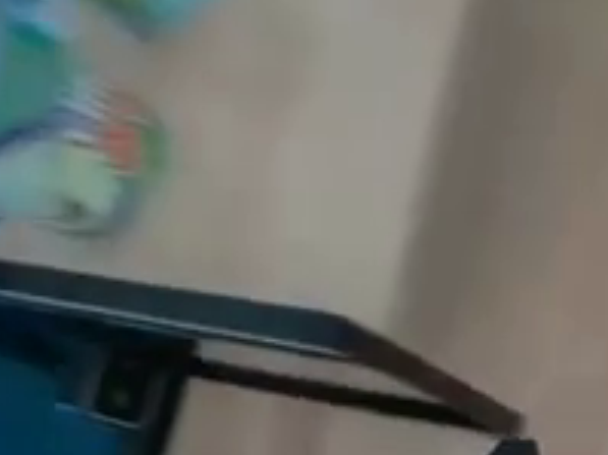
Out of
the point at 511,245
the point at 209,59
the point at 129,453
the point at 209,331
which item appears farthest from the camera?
the point at 129,453

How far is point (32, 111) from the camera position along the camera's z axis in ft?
1.16

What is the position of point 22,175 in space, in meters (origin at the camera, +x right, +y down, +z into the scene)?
(-0.093, -0.017, 0.365)

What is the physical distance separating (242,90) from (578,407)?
199 mm

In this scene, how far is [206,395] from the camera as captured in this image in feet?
1.77

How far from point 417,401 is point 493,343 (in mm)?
47

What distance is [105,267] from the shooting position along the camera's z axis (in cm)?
40.2

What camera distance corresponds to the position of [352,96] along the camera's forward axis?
368 mm

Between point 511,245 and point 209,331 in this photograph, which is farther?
point 511,245

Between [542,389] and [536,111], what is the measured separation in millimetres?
143

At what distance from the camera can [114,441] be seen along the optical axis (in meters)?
0.54

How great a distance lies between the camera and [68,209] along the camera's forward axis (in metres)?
0.39

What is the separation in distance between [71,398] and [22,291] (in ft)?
0.47

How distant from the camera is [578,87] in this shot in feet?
1.59

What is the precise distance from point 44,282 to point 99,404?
0.15 metres

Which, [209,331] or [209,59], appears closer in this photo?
[209,331]

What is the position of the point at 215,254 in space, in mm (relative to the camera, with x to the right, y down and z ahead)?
(-30, 11, 376)

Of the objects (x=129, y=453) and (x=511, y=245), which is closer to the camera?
(x=511, y=245)

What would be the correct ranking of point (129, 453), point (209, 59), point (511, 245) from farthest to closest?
point (129, 453), point (511, 245), point (209, 59)

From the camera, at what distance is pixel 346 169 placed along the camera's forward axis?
0.36 metres

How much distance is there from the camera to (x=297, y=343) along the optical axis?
30.7 cm

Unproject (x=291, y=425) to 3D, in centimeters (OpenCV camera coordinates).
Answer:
(-0.5, 10.1, 50.5)
